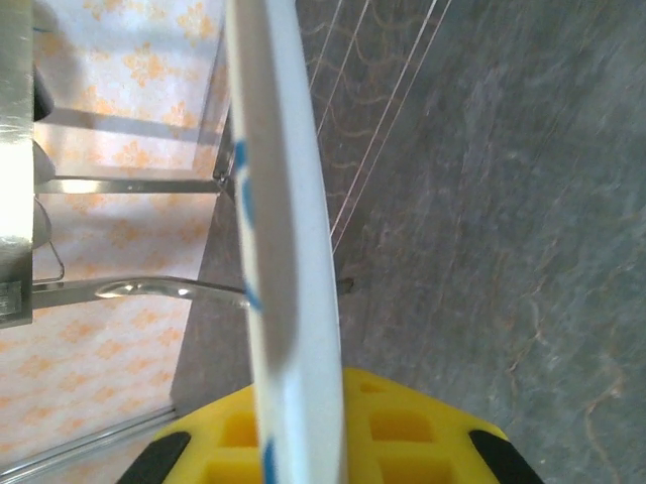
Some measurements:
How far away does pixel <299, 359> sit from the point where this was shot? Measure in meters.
0.055 meters, roughly.
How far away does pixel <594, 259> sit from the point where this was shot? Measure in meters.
0.312 meters, roughly.
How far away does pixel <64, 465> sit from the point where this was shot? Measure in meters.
0.858 meters, roughly.
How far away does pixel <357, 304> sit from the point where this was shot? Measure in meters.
0.502 meters, roughly.
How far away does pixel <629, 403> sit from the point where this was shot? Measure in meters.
0.303 meters, roughly.
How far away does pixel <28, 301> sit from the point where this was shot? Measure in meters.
0.270 meters, roughly.
